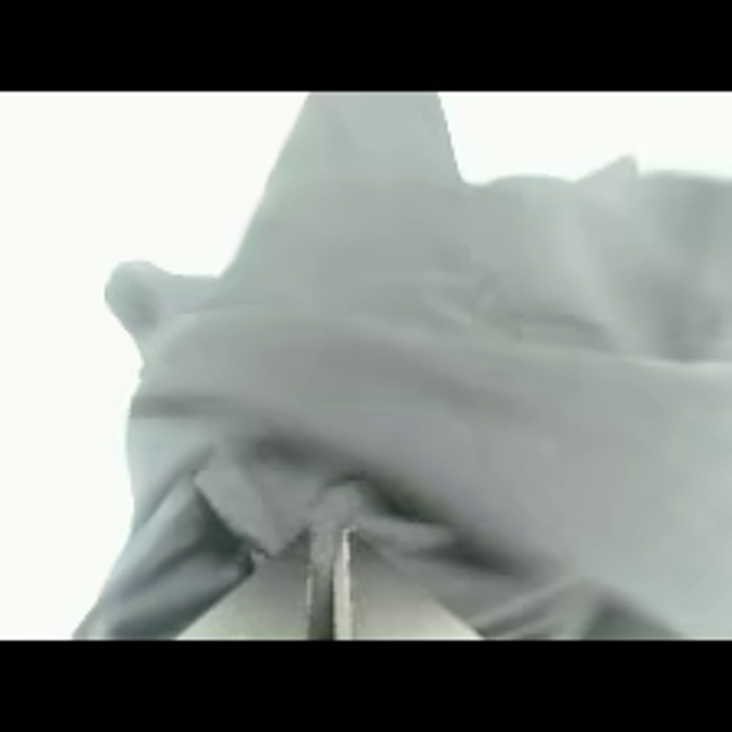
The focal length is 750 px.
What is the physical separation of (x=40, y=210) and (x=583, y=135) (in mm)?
235

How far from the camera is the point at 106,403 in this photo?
335 millimetres

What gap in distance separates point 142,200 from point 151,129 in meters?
0.03

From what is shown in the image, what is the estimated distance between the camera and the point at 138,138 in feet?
1.09

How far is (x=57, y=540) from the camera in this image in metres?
0.34

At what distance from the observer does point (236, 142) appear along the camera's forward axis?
328 mm

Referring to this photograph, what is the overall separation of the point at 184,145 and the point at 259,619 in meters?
0.25

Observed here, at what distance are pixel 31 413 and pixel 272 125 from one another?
6.58 inches

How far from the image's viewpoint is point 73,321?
1.101 feet

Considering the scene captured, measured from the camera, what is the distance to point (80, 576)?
34.0 cm

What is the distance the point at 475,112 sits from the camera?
0.32m

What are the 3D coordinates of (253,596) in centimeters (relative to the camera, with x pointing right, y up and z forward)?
(-1.3, -3.8, 14.9)

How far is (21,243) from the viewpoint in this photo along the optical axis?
0.34 meters

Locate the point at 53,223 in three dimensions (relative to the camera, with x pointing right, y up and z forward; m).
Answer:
(-0.117, 0.081, 0.333)

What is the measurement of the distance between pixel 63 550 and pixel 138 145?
18.5 cm

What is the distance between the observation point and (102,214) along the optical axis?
1.081 ft

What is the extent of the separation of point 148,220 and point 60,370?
0.256 ft

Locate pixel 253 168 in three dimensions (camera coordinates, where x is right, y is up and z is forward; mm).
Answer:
(-28, 104, 327)
